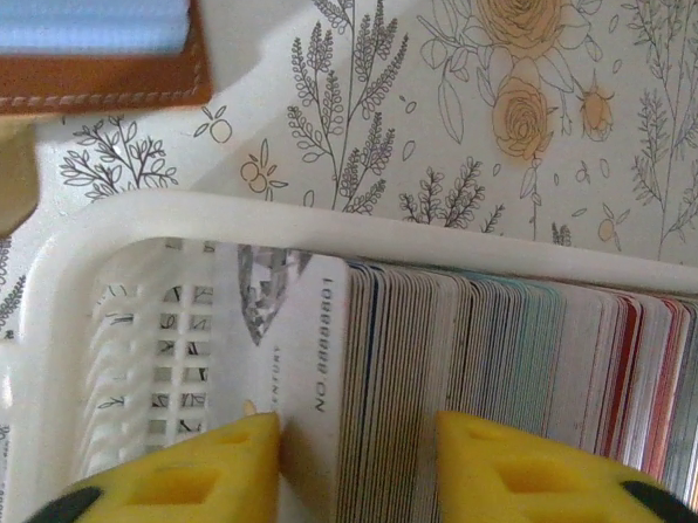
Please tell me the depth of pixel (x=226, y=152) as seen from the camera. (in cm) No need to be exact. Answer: around 12 cm
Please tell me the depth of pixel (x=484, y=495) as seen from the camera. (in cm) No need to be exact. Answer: around 6 cm
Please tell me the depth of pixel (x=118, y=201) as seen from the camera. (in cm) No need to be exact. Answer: around 8 cm
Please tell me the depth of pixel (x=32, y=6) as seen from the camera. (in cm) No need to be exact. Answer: around 10 cm
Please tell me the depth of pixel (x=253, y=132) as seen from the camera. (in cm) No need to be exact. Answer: around 12 cm
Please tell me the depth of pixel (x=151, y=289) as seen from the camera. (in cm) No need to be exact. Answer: around 12 cm
